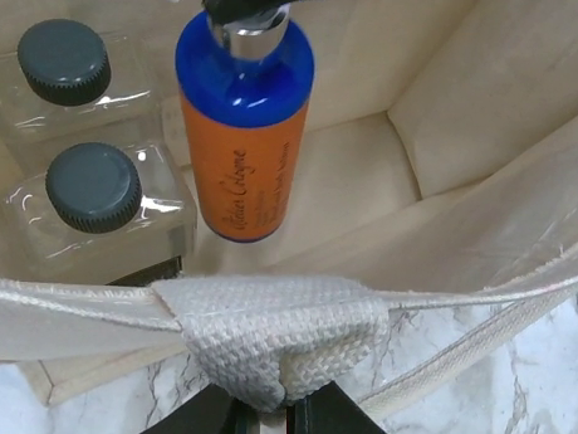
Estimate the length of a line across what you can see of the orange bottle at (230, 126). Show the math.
Real size: about 5.0 cm
Edge pixels: (188, 131), (304, 120)
Size in the image = sqrt((304 - 188)^2 + (131 - 120)^2) = 117 px
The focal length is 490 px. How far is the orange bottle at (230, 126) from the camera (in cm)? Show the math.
Distance from the camera = focal length * real size / size in the image = 490 * 5.0 / 117 = 20.9 cm
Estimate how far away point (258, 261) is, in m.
0.383
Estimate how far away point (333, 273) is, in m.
0.383
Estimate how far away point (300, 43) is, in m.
0.186
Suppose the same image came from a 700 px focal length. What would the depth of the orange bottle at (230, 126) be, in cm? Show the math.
Distance from the camera = focal length * real size / size in the image = 700 * 5.0 / 117 = 29.9 cm
